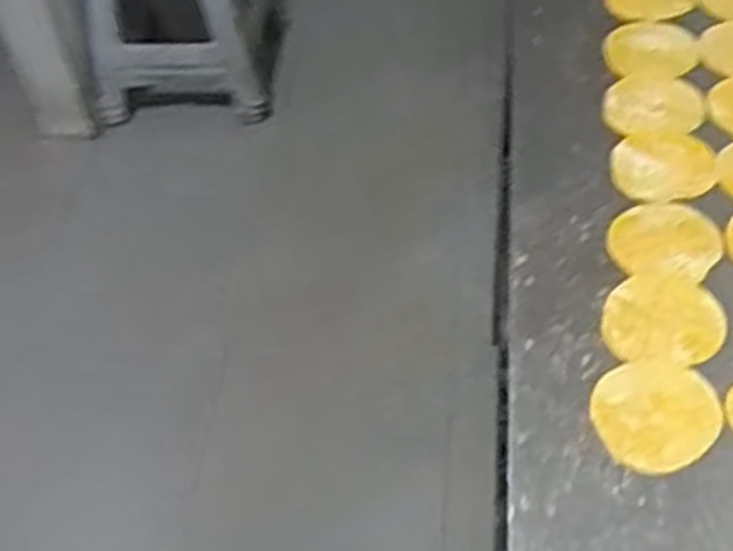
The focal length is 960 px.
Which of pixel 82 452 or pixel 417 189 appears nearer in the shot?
pixel 417 189

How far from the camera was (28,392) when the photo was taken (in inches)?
84.47

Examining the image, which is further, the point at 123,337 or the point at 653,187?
the point at 123,337

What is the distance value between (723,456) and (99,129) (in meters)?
1.714

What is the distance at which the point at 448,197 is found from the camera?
1907 mm

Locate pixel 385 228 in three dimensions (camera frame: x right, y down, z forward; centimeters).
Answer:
(3.8, -9.7, 198.2)

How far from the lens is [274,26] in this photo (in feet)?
6.169

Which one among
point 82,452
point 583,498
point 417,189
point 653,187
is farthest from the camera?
point 82,452

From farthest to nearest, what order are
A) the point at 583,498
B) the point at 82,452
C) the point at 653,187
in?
the point at 82,452 > the point at 653,187 > the point at 583,498

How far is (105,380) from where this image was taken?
83.50 inches

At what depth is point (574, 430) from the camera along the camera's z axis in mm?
640

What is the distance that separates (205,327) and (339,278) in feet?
1.046

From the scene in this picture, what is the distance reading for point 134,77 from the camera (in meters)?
1.991

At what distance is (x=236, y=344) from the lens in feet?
6.869

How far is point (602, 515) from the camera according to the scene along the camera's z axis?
600mm

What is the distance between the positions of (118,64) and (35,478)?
3.084 feet

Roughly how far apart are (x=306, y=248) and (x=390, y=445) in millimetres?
580

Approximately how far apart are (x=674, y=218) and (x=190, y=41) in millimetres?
1354

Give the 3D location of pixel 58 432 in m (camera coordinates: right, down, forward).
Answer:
(-0.698, 0.355, 2.166)

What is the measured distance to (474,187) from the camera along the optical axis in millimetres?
1858

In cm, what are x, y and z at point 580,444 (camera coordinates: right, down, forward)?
(13.9, 11.0, 63.3)

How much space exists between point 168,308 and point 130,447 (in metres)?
0.328

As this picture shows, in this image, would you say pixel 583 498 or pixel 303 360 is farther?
pixel 303 360
